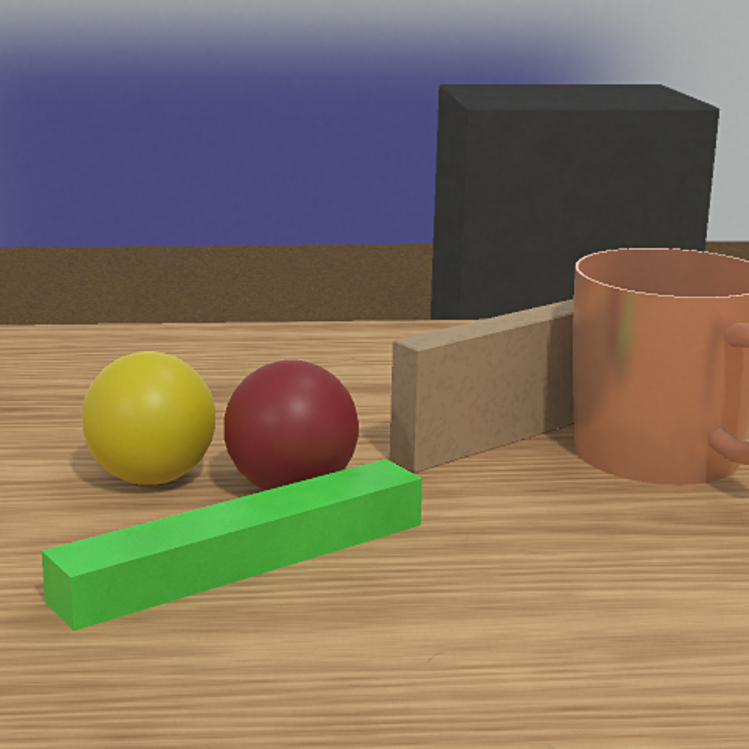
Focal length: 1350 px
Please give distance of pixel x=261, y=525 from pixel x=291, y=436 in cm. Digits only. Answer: 5.3
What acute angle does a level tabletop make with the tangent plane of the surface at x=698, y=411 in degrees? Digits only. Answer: 85
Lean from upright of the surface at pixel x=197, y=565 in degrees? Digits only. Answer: 0
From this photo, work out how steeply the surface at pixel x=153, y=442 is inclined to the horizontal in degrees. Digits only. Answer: 90
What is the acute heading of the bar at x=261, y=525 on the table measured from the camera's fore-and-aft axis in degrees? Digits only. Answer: 53
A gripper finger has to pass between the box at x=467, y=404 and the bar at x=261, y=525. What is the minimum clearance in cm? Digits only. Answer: 3.5
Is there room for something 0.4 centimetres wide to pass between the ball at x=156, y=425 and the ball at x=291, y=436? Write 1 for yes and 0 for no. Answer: 1
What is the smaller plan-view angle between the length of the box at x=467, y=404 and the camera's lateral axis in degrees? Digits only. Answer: 39
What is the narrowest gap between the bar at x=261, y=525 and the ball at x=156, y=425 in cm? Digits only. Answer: 4.8
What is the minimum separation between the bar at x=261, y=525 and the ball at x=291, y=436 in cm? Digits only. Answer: 0.7
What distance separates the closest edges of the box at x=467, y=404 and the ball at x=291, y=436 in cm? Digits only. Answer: 2.5
